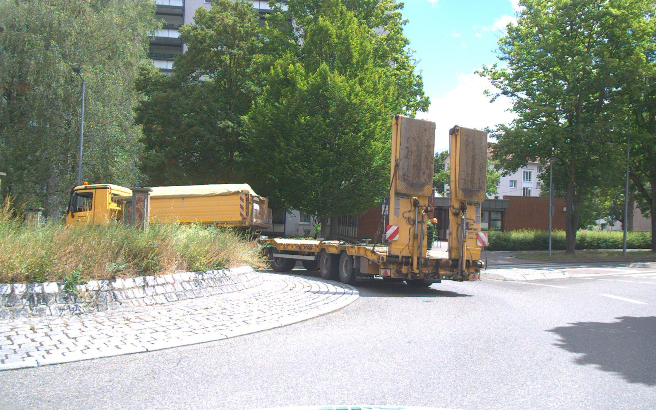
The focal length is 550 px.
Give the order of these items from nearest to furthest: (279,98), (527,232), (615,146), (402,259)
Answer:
(402,259) → (279,98) → (615,146) → (527,232)

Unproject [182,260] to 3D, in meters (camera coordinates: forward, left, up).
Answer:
(9.12, 2.49, -0.92)

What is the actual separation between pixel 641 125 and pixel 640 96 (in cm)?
236

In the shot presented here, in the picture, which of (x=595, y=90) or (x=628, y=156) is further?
(x=628, y=156)

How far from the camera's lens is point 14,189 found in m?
29.6

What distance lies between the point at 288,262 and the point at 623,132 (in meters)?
23.8

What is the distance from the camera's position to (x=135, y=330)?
20.7 feet

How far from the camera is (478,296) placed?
12.0m

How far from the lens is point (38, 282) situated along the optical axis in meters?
6.96

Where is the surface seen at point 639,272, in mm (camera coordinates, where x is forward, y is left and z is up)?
(20937, -11601, -2553)

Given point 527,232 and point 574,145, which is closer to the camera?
point 574,145

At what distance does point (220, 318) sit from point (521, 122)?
27.7 meters

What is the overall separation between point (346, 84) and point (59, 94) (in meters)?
14.8

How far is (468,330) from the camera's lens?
305 inches

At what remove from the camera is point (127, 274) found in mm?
7986

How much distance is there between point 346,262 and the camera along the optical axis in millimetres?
13159

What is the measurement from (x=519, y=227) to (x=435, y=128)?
1378 inches

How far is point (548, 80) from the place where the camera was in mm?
33096

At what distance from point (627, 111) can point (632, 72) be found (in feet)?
20.9

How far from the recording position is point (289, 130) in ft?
77.8

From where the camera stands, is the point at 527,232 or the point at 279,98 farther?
the point at 527,232

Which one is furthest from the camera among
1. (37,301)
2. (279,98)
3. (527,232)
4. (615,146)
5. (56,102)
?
(527,232)

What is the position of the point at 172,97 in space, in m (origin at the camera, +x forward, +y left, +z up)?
(26.71, 7.81, 4.78)
